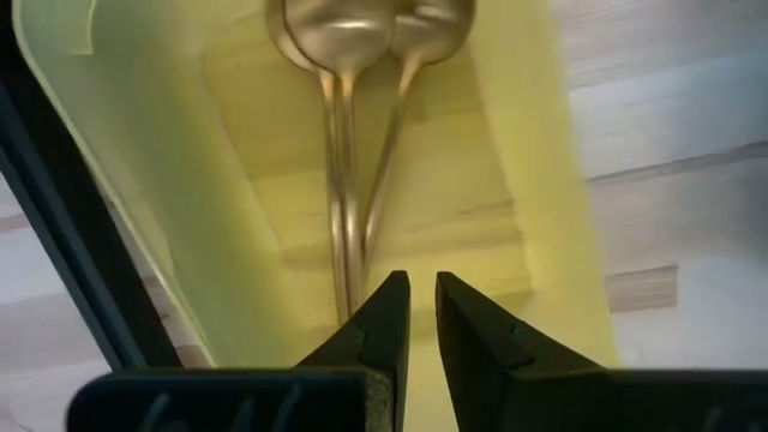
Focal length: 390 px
How big is the sideways gap from the hand to the gold spoon at (340, 29), and which way? In inches, please. Answer in JSON. Count right as positive. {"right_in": -1.0}
wrist camera: gripper needs up or down to point at the gold spoon at (340, 29)? Answer in JSON. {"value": "up"}
If we only count the gripper's forward direction, how far is the gold spoon at (340, 29) from the fingertips? In inches, please. Answer in JSON. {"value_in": 2.0}
